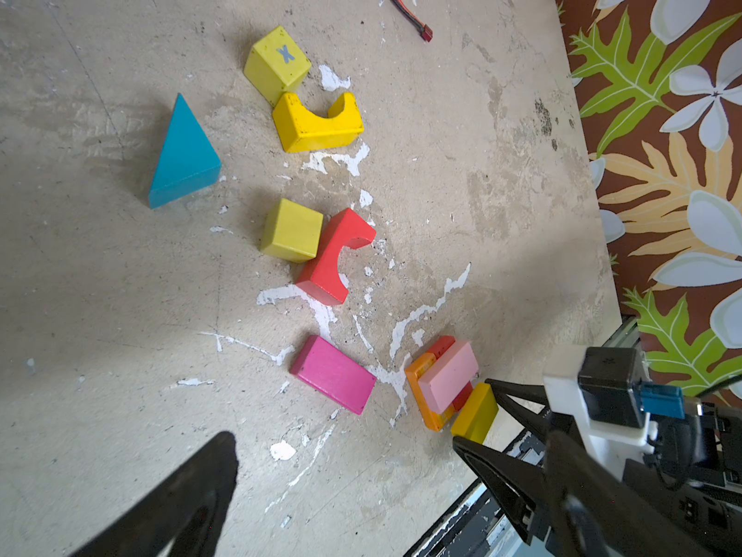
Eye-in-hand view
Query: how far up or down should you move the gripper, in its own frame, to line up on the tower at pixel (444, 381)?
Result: 10.8 cm down
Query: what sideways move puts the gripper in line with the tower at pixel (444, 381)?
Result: 4.8 cm to the right
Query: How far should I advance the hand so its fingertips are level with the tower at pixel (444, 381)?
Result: 13.9 cm
